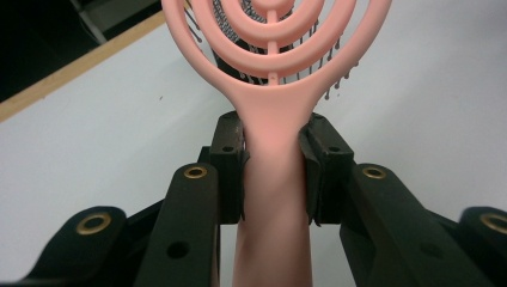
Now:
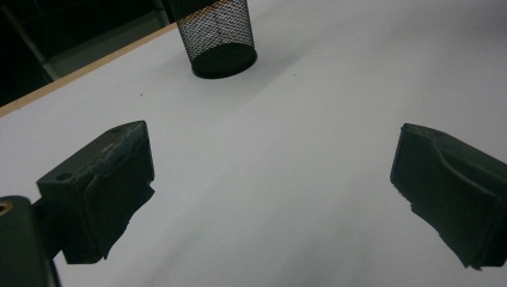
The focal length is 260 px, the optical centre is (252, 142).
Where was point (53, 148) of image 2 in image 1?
[69, 162]
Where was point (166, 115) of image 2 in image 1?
[183, 135]
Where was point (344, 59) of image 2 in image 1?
[404, 77]
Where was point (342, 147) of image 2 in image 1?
hidden
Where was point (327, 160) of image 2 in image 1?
hidden
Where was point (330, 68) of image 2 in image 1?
[383, 91]
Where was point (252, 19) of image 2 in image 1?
out of view
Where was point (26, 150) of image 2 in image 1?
[46, 159]
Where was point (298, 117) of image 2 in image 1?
hidden
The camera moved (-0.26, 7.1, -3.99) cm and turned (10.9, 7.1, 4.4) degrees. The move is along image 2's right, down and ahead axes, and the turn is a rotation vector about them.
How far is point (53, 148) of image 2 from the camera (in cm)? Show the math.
Match in image 1: (69, 162)
Lens distortion: small
With the camera's turn undone = (69, 162) rotated by (-10.9, -7.1, -4.4) degrees = (11, 236)
Disparity in y = 236 - 148 = 88 px
Pixels from centre = 236 - 142 = 94 px
Depth = (focal length * move down - pixels from centre * move ahead) / disparity = (260 * 7.1 - 94 * (-3.99)) / 88 = (1846 - (-375.06)) / 88 = 2221.06 / 88 = 25.2 cm
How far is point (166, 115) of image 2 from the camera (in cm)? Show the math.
Match in image 1: (183, 135)
Lens distortion: small
With the camera's turn undone = (183, 135) rotated by (-10.9, -7.1, -4.4) degrees = (147, 193)
Disparity in y = 193 - 115 = 78 px
Pixels from centre = 193 - 142 = 51 px
Depth = (focal length * move down - pixels from centre * move ahead) / disparity = (260 * 7.1 - 51 * (-3.99)) / 78 = (1846 - (-203.49)) / 78 = 2049.49 / 78 = 26.3 cm
